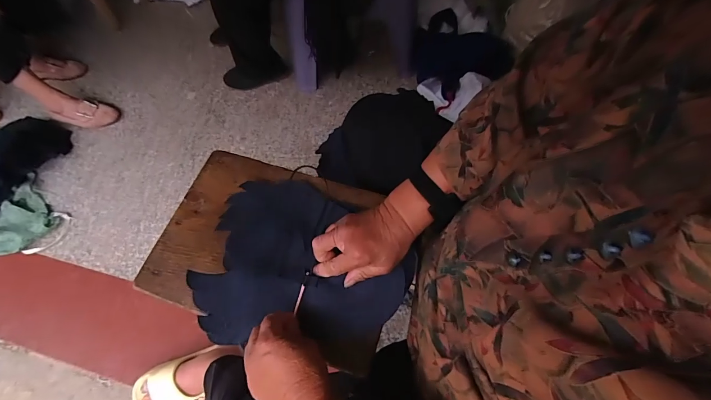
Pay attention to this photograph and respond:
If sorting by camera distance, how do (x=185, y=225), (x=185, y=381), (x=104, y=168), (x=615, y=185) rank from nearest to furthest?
(x=615, y=185) → (x=185, y=225) → (x=185, y=381) → (x=104, y=168)

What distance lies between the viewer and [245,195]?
0.483 metres

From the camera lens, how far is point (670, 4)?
180 mm

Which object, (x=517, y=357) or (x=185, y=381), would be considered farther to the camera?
(x=185, y=381)

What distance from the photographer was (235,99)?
1.155 m

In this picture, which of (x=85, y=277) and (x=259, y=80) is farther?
(x=259, y=80)

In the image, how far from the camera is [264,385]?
32.1cm

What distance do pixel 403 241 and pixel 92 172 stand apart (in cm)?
111.6

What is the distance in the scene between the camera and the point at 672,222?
148 millimetres

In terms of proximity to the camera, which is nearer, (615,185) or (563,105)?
(615,185)

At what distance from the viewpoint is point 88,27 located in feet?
4.469

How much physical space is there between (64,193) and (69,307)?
362mm

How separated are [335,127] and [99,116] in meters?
0.805

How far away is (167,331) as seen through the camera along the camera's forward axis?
2.708 ft

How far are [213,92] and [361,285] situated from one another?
1028mm

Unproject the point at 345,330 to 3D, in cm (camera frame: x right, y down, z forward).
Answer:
(-1.2, 15.5, 40.4)

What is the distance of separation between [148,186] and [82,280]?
0.304 meters

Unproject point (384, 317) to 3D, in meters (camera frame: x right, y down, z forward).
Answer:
(0.035, 0.141, 0.408)

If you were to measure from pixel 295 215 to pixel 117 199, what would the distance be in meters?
0.846

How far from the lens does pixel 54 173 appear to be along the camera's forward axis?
1070mm

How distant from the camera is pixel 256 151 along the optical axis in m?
1.040

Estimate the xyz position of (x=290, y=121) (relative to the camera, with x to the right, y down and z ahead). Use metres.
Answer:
(-0.210, -0.254, 1.097)

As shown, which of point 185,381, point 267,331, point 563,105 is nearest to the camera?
point 563,105
